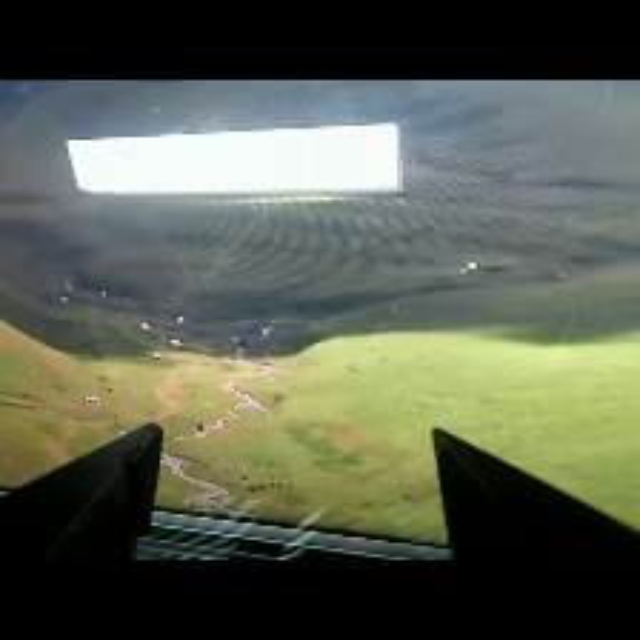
Query: Range to the spot at pixel x=484, y=252? Roughly is fine. Tell me briefly.
Result: 288mm, roughly.
Query: camera to the spot at pixel x=230, y=467 distance pls
Roughly is fine. Tell me briefly.
Result: The camera is 392mm from the spot at pixel x=230, y=467.
Query: What is the direct line distance between the spot at pixel x=41, y=152 and the spot at pixel x=587, y=207? Roughly is fine. Tell me briefly.
Result: I'd say 262mm.
Query: Estimate the distance between the camera and the spot at pixel x=310, y=310. Roughly is fine. Tell me briefly.
Result: Maybe 329mm.
Query: Compared to the spot at pixel x=587, y=207, how much farther from the lens is the spot at pixel x=490, y=438? Roughly is fine. Tell me briefly.
Result: Just about 60mm.
